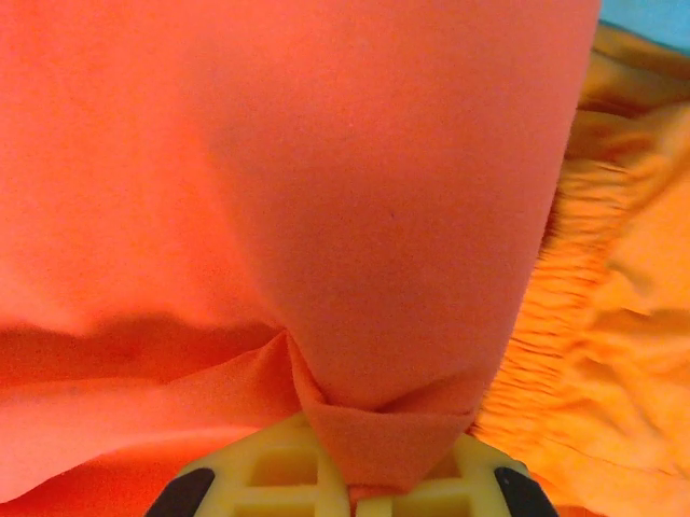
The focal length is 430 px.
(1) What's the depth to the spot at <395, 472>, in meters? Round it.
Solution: Looks like 0.06 meters.
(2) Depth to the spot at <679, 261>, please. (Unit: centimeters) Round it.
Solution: About 22 centimeters from the camera.
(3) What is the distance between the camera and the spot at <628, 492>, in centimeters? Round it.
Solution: Looks like 24 centimeters.
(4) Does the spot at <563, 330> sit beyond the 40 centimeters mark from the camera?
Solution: nope
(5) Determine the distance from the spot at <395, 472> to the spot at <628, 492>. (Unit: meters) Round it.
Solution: About 0.25 meters, straight-line.
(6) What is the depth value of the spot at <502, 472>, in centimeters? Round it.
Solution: Looks like 6 centimeters.
